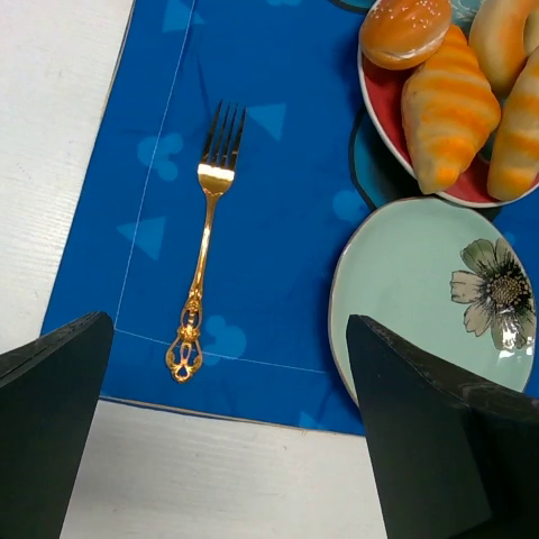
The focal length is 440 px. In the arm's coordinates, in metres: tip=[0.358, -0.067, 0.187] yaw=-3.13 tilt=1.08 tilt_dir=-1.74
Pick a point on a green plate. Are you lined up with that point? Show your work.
Green plate: at (427, 268)
Going straight down, the gripper lands at: (161, 336)
Gap right in the image ≈ 0.217 m
Gap up in the image ≈ 0.057 m
Image right, in the arm's axes = (cos(yaw), sin(yaw)) = (cos(-3.13), sin(-3.13)) = (-1.000, -0.012)
Image up, in the arm's axes = (-sin(yaw), cos(yaw)) = (0.012, -1.000)
Move = gap right × image right + gap up × image up = 0.217 × (-1.000, -0.012) + 0.057 × (0.012, -1.000) = (-0.216, -0.060) m
Goal = tip + move = (0.358, -0.067) + (-0.216, -0.060) = (0.142, -0.127) m
Distance to move = √((-0.216)² + (-0.060)²) = 0.224 m
Lined up (within 0.02 m)? 0.224 ≥ 0.02, so no
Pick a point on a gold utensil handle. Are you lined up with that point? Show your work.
Gold utensil handle: at (182, 364)
Going straight down, the gripper lands at: (161, 336)
Gap right in the image ≈ 0.016 m
Gap up in the image ≈ -0.019 m
Image right, in the arm's axes = (cos(yaw), sin(yaw)) = (cos(-3.13), sin(-3.13)) = (-1.000, -0.012)
Image up, in the arm's axes = (-sin(yaw), cos(yaw)) = (0.012, -1.000)
Move = gap right × image right + gap up × image up = 0.016 × (-1.000, -0.012) + (-0.019) × (0.012, -1.000) = (-0.016, 0.019) m
Goal = tip + move = (0.358, -0.067) + (-0.016, 0.019) = (0.342, -0.048) m
Distance to move = √((-0.016)² + 0.019²) = 0.025 m
Lined up (within 0.02 m)? 0.025 ≥ 0.02, so no
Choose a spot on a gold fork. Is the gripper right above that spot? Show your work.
Gold fork: at (215, 171)
Going straight down, the gripper lands at: (161, 336)
Gap right in the image ≈ 0.034 m
Gap up in the image ≈ 0.123 m
Image right, in the arm's axes = (cos(yaw), sin(yaw)) = (cos(-3.13), sin(-3.13)) = (-1.000, -0.012)
Image up, in the arm's axes = (-sin(yaw), cos(yaw)) = (0.012, -1.000)
Move = gap right × image right + gap up × image up = 0.034 × (-1.000, -0.012) + 0.123 × (0.012, -1.000) = (-0.033, -0.123) m
Goal = tip + move = (0.358, -0.067) + (-0.033, -0.123) = (0.325, -0.190) m
Distance to move = √((-0.033)² + (-0.123)²) = 0.127 m
Lined up (within 0.02 m)? 0.127 ≥ 0.02, so no
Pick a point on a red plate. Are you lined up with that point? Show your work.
Red plate: at (382, 84)
Going straight down, the gripper lands at: (161, 336)
Gap right in the image ≈ 0.171 m
Gap up in the image ≈ 0.208 m
Image right, in the arm's axes = (cos(yaw), sin(yaw)) = (cos(-3.13), sin(-3.13)) = (-1.000, -0.012)
Image up, in the arm's axes = (-sin(yaw), cos(yaw)) = (0.012, -1.000)
Move = gap right × image right + gap up × image up = 0.171 × (-1.000, -0.012) + 0.208 × (0.012, -1.000) = (-0.169, -0.210) m
Goal = tip + move = (0.358, -0.067) + (-0.169, -0.210) = (0.189, -0.277) m
Distance to move = √((-0.169)² + (-0.210)²) = 0.270 m
Lined up (within 0.02 m)? 0.270 ≥ 0.02, so no
